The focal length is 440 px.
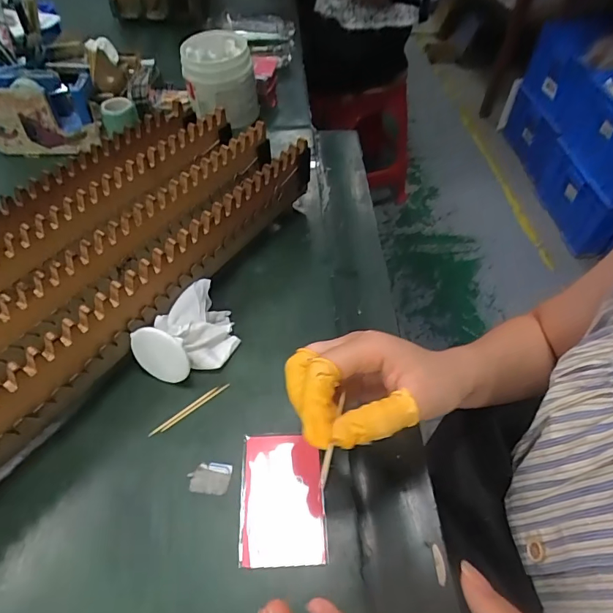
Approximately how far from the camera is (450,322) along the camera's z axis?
1379 mm

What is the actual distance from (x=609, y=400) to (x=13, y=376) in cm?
36.5

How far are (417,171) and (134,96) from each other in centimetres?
137.3

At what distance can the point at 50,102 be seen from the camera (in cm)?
52.6

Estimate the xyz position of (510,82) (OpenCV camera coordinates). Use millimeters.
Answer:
(914, -1005, 1958)

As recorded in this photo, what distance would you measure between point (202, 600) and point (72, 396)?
16.8 cm

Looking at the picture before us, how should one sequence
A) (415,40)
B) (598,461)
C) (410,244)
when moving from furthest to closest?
(415,40), (410,244), (598,461)

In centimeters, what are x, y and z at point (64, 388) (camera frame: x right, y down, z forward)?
(-17.5, 5.9, 31.6)

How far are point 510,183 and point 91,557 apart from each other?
6.321 feet

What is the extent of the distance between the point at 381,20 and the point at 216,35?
2.600ft

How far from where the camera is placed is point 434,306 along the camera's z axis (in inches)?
55.60

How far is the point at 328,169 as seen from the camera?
57.1 cm

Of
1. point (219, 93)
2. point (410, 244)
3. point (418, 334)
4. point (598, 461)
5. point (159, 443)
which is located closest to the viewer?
point (598, 461)

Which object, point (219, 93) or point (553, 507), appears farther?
point (219, 93)

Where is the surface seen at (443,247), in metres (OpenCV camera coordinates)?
(0.495, -0.212, 1.575)

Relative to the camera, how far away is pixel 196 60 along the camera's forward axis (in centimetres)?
57.4

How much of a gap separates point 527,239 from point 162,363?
5.205ft

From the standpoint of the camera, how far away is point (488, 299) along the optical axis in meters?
1.432

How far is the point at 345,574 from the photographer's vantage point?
10.91 inches

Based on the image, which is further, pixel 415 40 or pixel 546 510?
pixel 415 40

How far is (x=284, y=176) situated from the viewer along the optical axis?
1.452ft

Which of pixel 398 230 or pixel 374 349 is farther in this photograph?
pixel 398 230

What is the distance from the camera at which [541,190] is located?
170.2 cm
